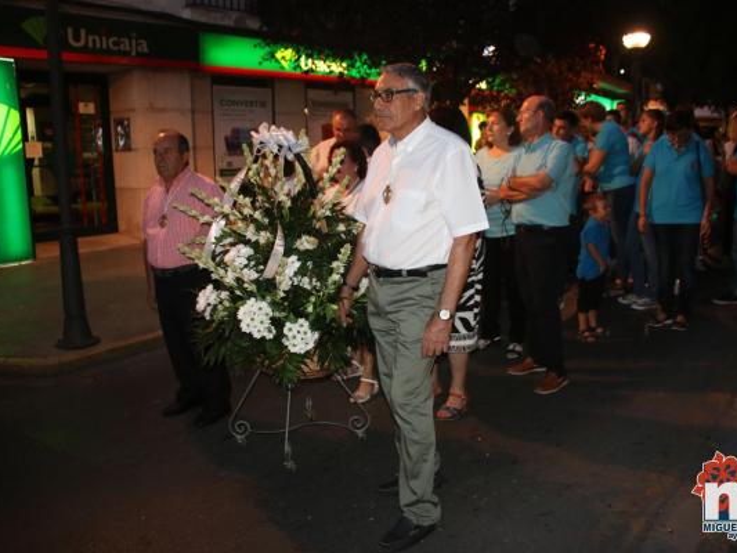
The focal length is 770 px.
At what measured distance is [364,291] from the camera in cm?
450

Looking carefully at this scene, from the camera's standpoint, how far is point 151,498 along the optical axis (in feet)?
14.0

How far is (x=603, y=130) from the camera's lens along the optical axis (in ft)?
28.5

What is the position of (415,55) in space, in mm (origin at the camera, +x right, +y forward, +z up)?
(777, 12690, 3639)

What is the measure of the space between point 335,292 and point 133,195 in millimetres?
9879

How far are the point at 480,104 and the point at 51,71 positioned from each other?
1047 centimetres

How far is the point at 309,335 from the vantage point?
4332mm

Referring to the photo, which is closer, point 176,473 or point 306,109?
point 176,473

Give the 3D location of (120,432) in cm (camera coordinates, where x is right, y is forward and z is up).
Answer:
(-169, 531, -106)

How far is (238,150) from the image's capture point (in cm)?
1486

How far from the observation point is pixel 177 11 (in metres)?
13.5

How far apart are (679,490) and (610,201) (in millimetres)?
5324

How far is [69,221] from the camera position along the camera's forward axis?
735 centimetres

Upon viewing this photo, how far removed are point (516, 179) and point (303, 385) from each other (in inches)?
90.4

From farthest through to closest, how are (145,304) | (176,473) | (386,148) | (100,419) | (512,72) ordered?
(512,72) > (145,304) > (100,419) > (176,473) > (386,148)

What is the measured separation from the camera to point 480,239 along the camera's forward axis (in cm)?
532

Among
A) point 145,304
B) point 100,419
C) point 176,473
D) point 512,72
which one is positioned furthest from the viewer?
point 512,72

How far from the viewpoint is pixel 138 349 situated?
290 inches

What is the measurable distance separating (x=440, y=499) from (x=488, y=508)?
269 millimetres

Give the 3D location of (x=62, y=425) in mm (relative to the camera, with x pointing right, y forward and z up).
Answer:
(-2151, 5468, -1047)

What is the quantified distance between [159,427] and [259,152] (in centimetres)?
205

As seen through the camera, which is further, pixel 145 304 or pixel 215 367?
pixel 145 304

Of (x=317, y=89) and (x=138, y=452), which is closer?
(x=138, y=452)
